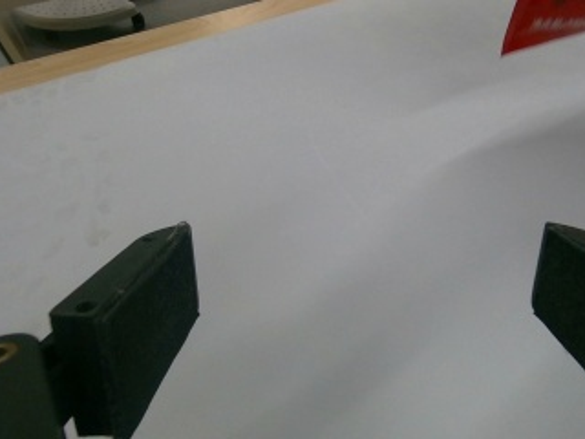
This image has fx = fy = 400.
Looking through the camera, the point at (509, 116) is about two hundred eighty millimetres away.
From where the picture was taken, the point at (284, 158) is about two hundred sixty-one millimetres away.
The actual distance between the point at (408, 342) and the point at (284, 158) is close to one hundred forty millimetres.
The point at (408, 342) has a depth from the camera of one hundred seventy-seven millimetres.
